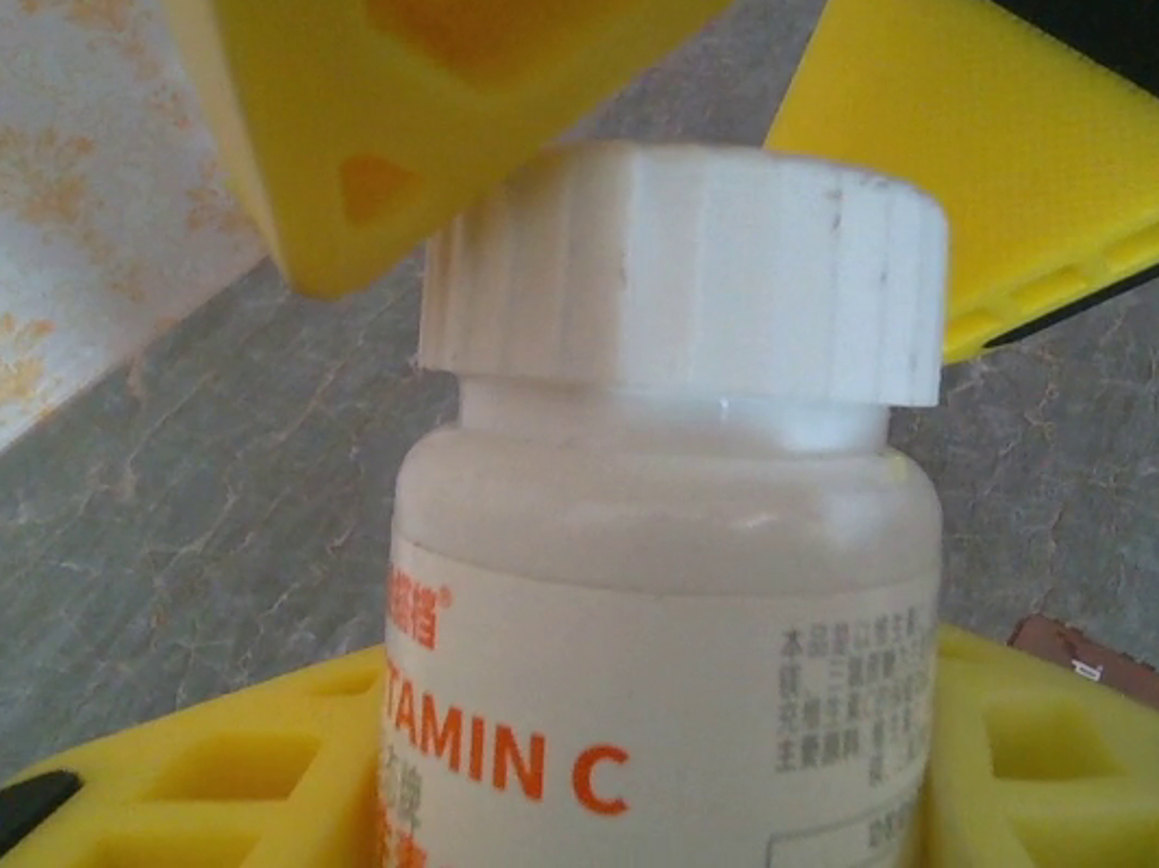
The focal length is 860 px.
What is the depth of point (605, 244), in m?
0.055
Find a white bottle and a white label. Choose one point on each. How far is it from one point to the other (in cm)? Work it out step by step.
White bottle: at (664, 586), depth: about 5.2 cm
White label: at (568, 727), depth: about 5.3 cm
Offset in the image plane: about 1.1 cm
Depth offset = 5.3 - 5.2 = 0.1 cm
Straight-line distance = sqrt(offset in the image plane^2 + depth offset^2) = sqrt(1.1^2 + 0.1^2) = 1.1 cm
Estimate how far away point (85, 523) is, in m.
0.371
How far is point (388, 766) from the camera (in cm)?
6.3
